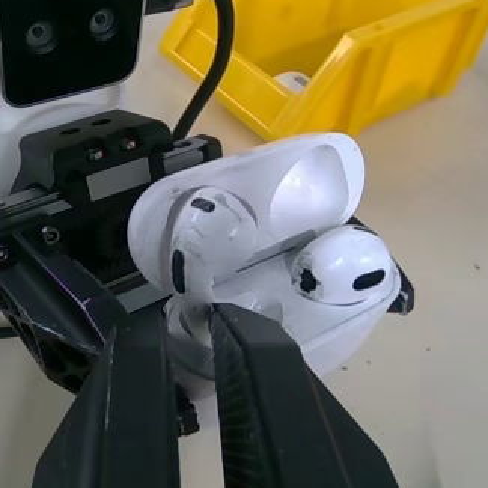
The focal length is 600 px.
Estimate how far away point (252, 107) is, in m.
0.343
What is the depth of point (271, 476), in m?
0.061
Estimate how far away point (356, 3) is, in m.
0.438
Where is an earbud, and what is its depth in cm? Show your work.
Pixel: (342, 270)
Edges: (292, 282), (389, 253)
Apparent size = √((389 − 292)² + (282 − 253)²) = 101 px
True size ≈ 2.1 cm
Depth = focal length × true size / apparent size = 600 × 2.1 / 101 = 12.5 cm
